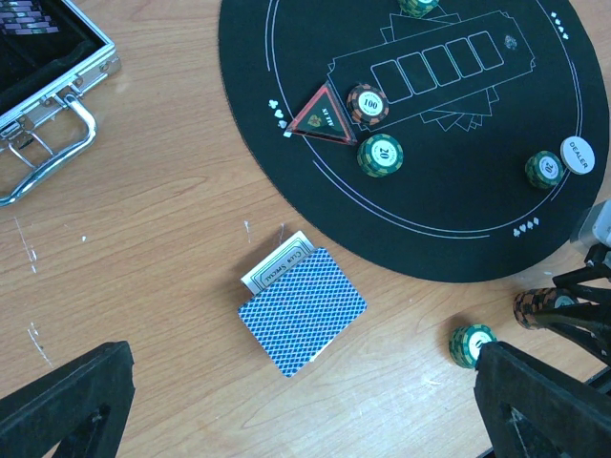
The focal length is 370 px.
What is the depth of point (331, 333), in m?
0.291
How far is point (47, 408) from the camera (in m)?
0.066
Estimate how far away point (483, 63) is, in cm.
43.6
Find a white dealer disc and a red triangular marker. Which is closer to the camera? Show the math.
White dealer disc: pixel (578, 155), depth ≈ 44.0 cm
Red triangular marker: pixel (321, 116), depth ≈ 36.3 cm
Compare the depths: 36.3 < 44.0
Closer to the camera: red triangular marker
